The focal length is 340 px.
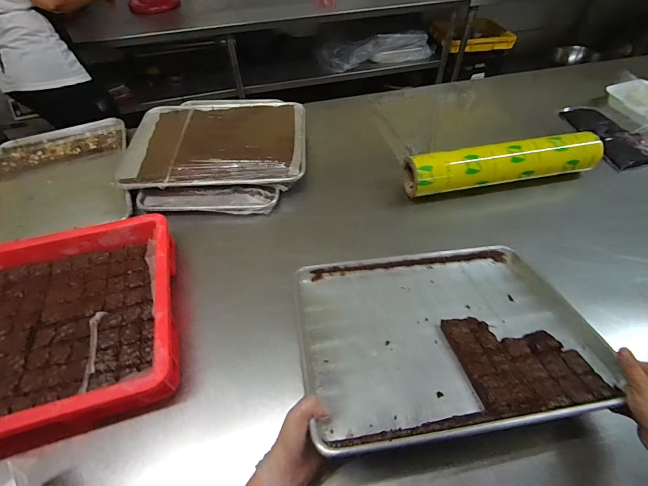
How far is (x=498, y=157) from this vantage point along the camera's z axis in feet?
2.467

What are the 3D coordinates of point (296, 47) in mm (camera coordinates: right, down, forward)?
(-176, -1256, 2156)

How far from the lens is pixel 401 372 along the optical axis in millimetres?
482

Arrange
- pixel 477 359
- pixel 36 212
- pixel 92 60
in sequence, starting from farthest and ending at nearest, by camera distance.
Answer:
pixel 92 60, pixel 36 212, pixel 477 359

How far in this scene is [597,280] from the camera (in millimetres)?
647

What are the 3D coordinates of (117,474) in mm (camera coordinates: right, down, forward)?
(-286, 321, 481)

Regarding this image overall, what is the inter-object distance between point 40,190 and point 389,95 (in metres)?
1.002

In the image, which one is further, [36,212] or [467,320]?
[36,212]

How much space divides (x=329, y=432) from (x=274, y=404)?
0.150m

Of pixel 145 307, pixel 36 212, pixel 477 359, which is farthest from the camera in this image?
pixel 36 212

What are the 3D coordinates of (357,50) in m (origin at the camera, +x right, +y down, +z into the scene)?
(0.180, -1.055, 1.836)

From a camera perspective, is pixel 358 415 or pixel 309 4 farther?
pixel 309 4

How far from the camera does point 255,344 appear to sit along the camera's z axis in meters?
0.598

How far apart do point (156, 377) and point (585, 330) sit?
0.640 meters

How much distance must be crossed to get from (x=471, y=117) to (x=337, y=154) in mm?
456

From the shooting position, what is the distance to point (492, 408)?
430 millimetres

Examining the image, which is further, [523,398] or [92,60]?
[92,60]

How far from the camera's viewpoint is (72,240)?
0.646 meters

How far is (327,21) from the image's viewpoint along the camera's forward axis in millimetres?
2070

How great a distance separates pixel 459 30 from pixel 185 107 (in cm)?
167.3

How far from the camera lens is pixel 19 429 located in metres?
0.456

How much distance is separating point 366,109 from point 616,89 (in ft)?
2.347

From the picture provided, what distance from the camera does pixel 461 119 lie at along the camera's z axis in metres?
0.993
